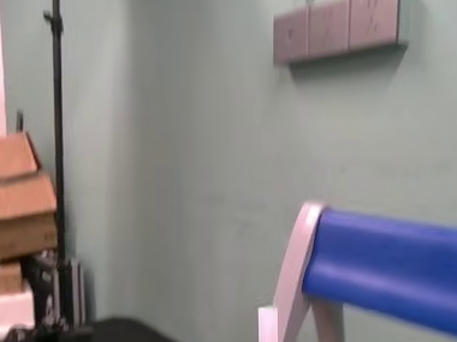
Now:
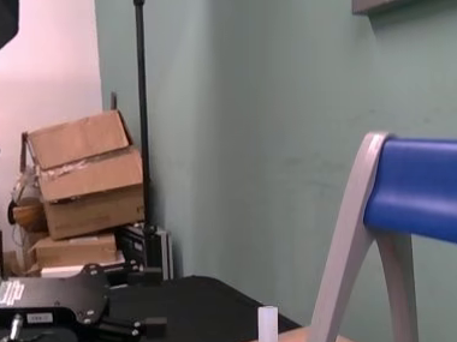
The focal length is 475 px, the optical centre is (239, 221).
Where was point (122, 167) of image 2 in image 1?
[30, 193]
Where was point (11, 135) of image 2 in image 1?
out of view
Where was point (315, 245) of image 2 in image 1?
[235, 281]
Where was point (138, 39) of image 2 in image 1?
[55, 67]
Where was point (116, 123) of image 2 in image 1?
[23, 145]
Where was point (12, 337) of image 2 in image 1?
out of view
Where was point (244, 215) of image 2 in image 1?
[162, 248]
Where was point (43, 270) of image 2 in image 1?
out of view
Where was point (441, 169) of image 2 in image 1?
[375, 247]
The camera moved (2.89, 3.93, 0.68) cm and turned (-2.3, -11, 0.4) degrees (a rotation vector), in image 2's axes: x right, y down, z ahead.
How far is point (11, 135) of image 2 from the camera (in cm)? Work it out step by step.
In image 1: out of view, so can't triangulate
Depth by eye ≈ 243.6 cm
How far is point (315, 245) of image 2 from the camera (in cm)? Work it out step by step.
In image 1: (235, 281)
Lens distortion: small
With the camera's turn undone = (235, 281) rotated by (2.3, 11, -0.4) degrees = (327, 262)
Parallax in y = 262 − 245 = 17 px
Pixels from centre = 262 − 221 = 41 px
Depth = (focal length × move down − pixels from centre × move ahead) ÷ parallax = (475 × 3.93 − 41 × 0.68) ÷ 17 = (1866.75 − 27.88) ÷ 17 = 1838.87 ÷ 17 = 108.2 cm
